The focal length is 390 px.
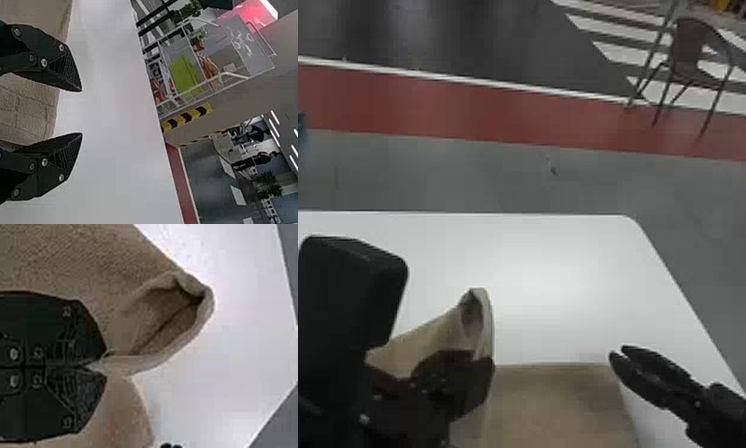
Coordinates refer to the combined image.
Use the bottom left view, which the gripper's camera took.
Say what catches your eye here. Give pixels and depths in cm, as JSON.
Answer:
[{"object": "brown towel", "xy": [35, 233], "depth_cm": 36.2}]

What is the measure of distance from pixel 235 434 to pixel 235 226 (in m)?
0.357

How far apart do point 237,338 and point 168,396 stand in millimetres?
158

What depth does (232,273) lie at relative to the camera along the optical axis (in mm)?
581

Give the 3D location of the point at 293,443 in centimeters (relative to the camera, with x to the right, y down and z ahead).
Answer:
(107.6, 80.8, 275.3)

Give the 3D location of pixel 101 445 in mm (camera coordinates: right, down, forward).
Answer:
(-54, 131, 483)

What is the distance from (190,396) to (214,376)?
54 millimetres

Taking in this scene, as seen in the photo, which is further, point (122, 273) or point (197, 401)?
point (197, 401)

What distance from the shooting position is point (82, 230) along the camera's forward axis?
0.377m

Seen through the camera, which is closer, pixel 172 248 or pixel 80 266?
pixel 80 266

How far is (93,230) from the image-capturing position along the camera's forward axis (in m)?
0.380

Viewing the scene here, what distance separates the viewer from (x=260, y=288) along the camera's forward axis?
2.083 feet

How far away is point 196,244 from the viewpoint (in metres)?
0.524

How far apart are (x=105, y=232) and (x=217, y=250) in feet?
0.711

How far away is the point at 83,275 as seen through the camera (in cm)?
38.2

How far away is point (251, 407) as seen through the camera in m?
0.695

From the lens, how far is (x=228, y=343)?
0.611 meters
